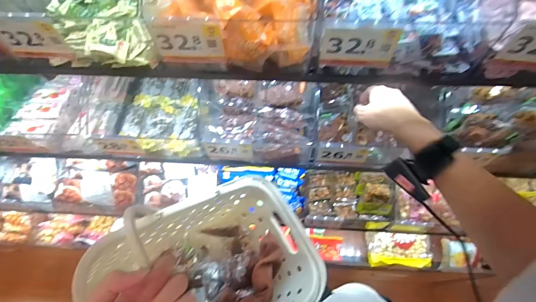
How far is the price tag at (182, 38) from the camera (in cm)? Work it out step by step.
Edge pixels: (153, 40), (222, 40)
Physical span ≈ 8.9 cm
Apparent span = 222 - 153 = 69 px
Focal length ≈ 280 px
Distance = focal length · physical span / apparent span = 280 · 8.9 / 69 = 36.1 cm
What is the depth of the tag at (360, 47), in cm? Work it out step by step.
Edge pixels: (320, 46), (396, 49)
Physical span ≈ 9.6 cm
Apparent span = √((396 - 320)² + (49 - 46)²) = 76 px
Distance = focal length · physical span / apparent span = 280 · 9.6 / 76 = 35.4 cm
